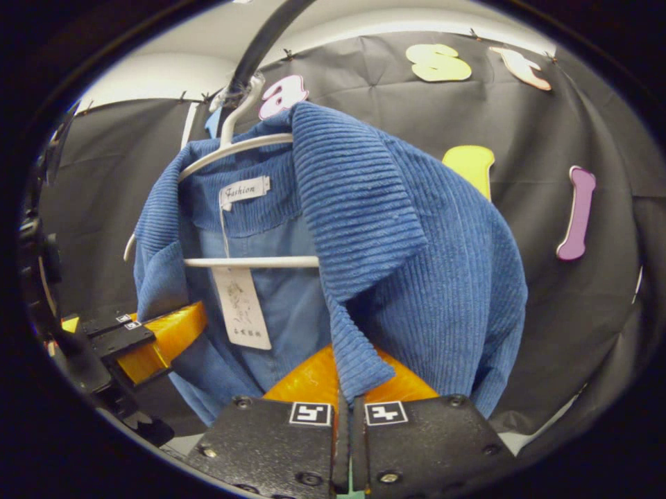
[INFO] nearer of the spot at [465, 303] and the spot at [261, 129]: the spot at [465, 303]
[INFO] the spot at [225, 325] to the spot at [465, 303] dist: 21 cm
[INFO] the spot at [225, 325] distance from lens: 20 cm
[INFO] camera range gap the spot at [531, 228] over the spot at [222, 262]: 21 cm
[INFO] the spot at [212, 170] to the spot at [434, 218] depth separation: 6 cm
